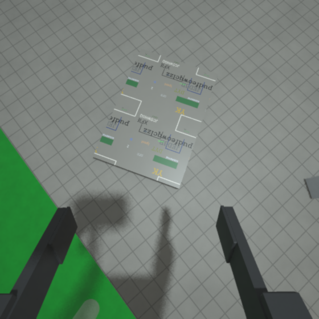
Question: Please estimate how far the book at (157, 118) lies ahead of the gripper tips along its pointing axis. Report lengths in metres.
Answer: 0.195 metres.

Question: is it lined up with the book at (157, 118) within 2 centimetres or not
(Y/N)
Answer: Y.

